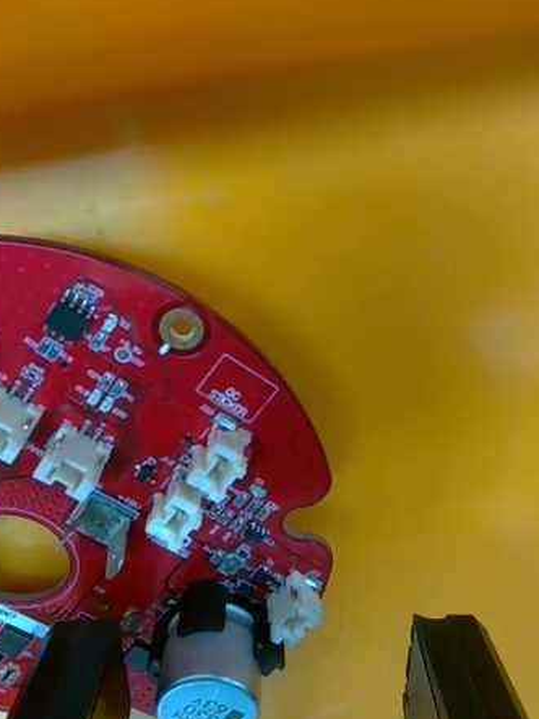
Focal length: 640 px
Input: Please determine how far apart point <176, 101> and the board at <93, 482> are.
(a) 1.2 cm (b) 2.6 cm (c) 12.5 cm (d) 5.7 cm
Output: d
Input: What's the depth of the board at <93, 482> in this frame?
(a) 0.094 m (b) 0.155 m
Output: a
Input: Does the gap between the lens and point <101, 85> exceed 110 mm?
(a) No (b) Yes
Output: a
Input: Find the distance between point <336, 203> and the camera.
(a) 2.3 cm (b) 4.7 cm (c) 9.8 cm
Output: c
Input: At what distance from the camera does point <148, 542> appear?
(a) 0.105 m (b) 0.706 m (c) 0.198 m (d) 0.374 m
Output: a
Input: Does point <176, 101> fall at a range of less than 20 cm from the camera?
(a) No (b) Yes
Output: b
